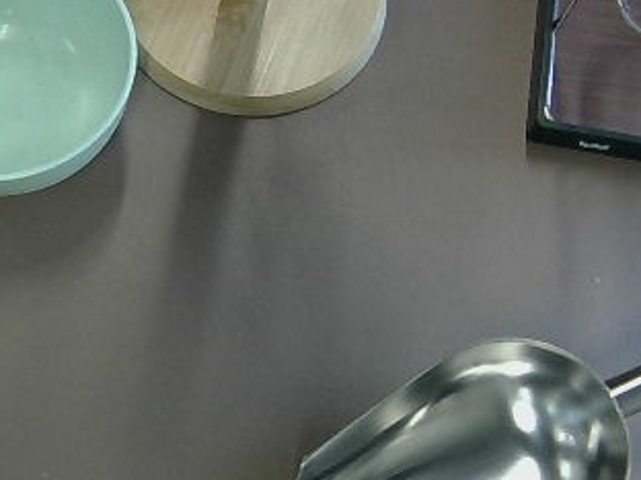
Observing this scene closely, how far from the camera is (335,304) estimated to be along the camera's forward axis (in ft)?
1.55

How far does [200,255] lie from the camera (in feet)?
1.56

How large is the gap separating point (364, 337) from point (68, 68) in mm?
206

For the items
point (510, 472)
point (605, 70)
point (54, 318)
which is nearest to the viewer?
point (510, 472)

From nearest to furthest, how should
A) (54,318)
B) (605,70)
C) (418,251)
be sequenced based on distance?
1. (54,318)
2. (418,251)
3. (605,70)

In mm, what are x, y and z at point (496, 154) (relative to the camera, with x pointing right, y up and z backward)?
(92, 45, -518)

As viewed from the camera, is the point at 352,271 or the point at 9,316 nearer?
the point at 9,316

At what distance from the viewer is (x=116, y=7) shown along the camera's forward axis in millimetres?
462

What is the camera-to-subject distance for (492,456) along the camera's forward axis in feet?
1.39

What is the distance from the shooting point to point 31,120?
0.48m

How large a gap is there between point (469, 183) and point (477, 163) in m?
0.01

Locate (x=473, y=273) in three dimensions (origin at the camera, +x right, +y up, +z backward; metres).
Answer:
(0.077, -0.018, -0.488)

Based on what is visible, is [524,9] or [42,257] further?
[524,9]

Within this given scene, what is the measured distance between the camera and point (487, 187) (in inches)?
20.04

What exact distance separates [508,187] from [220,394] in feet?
0.62

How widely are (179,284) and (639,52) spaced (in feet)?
0.94

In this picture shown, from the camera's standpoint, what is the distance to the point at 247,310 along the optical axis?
465 millimetres

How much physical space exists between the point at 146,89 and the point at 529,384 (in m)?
0.25

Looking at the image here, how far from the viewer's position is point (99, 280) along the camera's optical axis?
46.2cm

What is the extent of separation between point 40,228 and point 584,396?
271 mm

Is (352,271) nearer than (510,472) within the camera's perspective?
No

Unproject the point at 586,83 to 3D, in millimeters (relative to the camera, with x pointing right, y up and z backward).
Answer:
(144, 85, -539)

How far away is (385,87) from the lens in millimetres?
527
